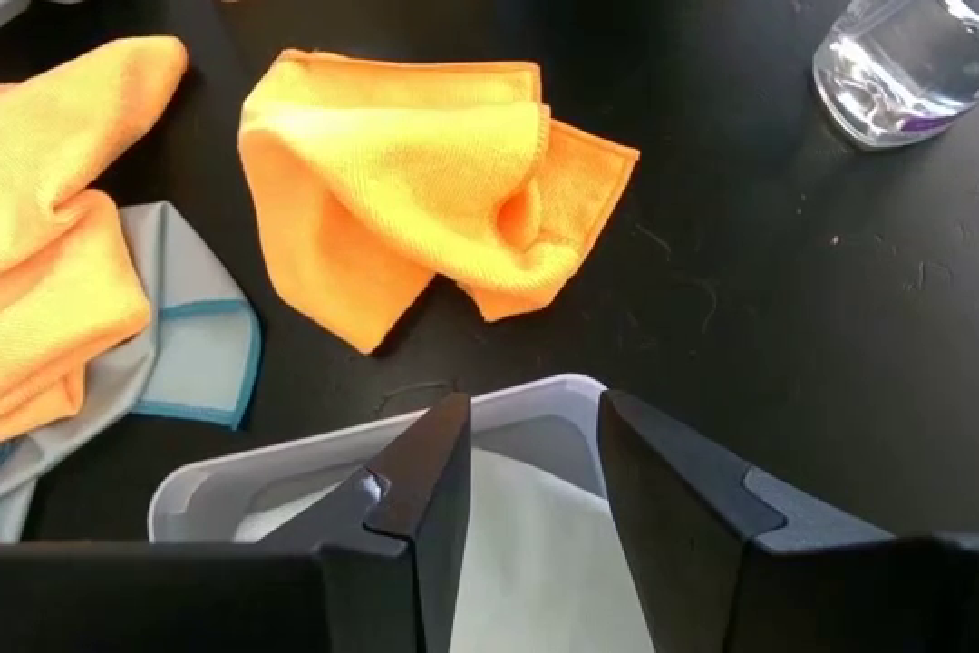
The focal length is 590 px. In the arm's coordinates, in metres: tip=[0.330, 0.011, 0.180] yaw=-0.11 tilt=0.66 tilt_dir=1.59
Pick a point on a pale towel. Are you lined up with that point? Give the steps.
Pale towel: pixel (542, 555)
Spot straight below the gripper: (556, 473)
Error right in the image: about -0.006 m
Error up in the image: about -0.034 m
Image right, in the arm's axes = (cos(yaw), sin(yaw)) = (cos(-0.11), sin(-0.11)) = (0.994, -0.110)
Image up, in the arm's axes = (-sin(yaw), cos(yaw)) = (0.110, 0.994)
Move = error right * image right + error up * image up = -0.006 * (0.994, -0.110) + (-0.034) * (0.110, 0.994) = (-0.010, -0.033) m
Target = tip + move = (0.330, 0.011) + (-0.010, -0.033) = (0.320, -0.022) m
Length of the move = sqrt((-0.010)^2 + (-0.033)^2) = 0.034 m
Lined up (within 0.02 m)? 0.034 >= 0.02, so no
